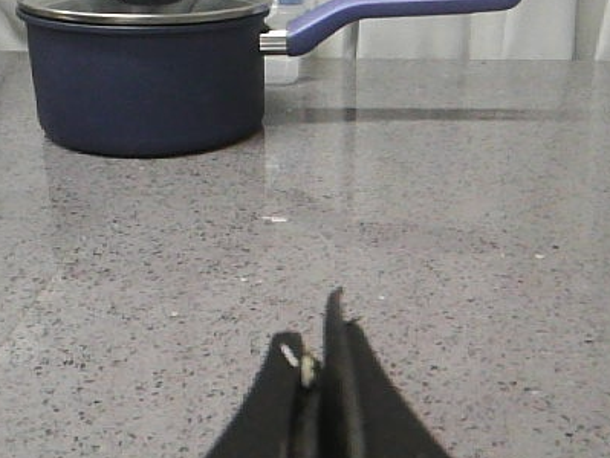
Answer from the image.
Which would the camera see as farther away: the spot at pixel (526, 310) or the spot at pixel (173, 81)?
A: the spot at pixel (173, 81)
B: the spot at pixel (526, 310)
A
Between the spot at pixel (418, 220) and the spot at pixel (100, 406), which is at greater depth?
A: the spot at pixel (418, 220)
B: the spot at pixel (100, 406)
A
What distance separates the spot at pixel (526, 310) from the spot at pixel (100, 406)?
A: 6.8 inches
B: 3.5 inches
C: 1.8 inches
A
Which has the larger depth value, the spot at pixel (9, 327) or the spot at pixel (80, 209)?
A: the spot at pixel (9, 327)
B: the spot at pixel (80, 209)
B
